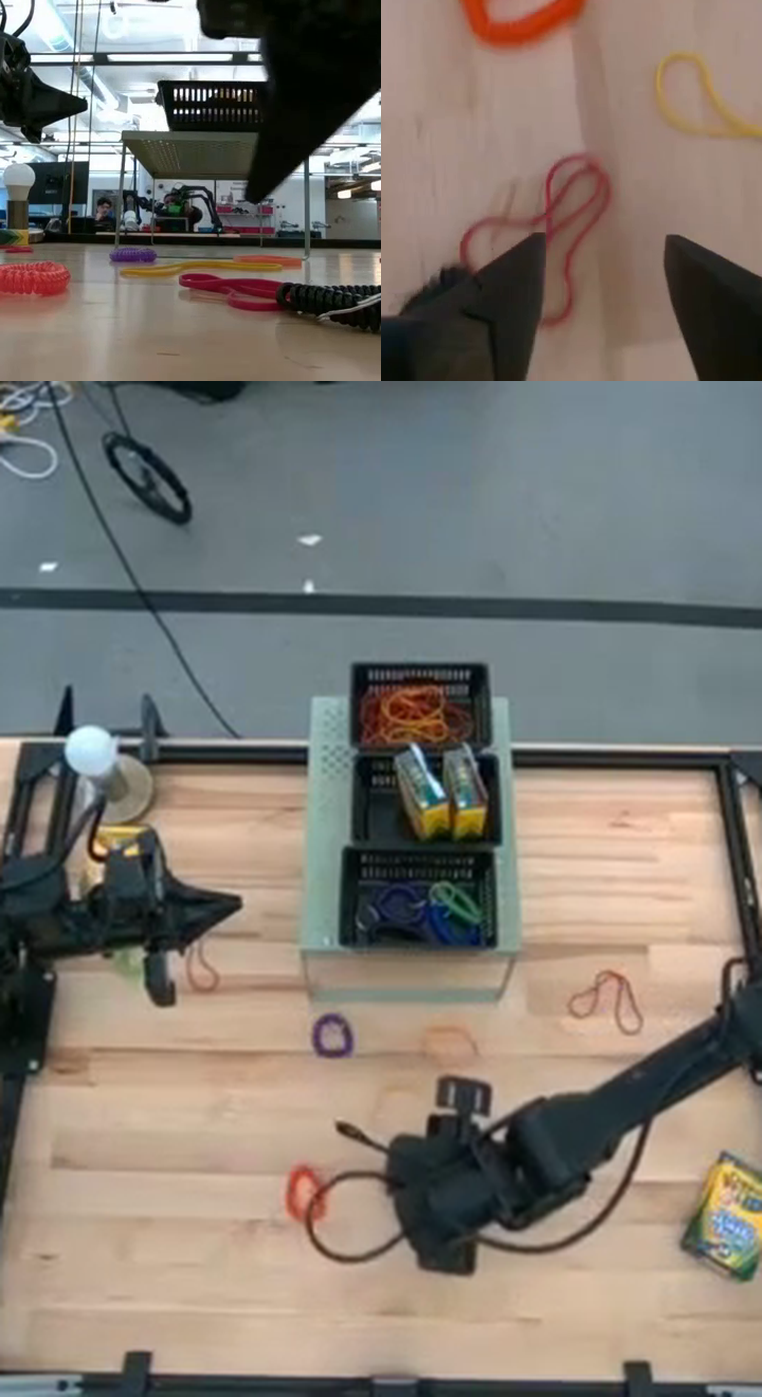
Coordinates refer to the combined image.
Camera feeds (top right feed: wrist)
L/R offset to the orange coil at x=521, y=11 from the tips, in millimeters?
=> It's 37 millimeters to the left.
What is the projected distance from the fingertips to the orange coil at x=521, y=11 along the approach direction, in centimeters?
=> Around 9.0 centimeters forward.
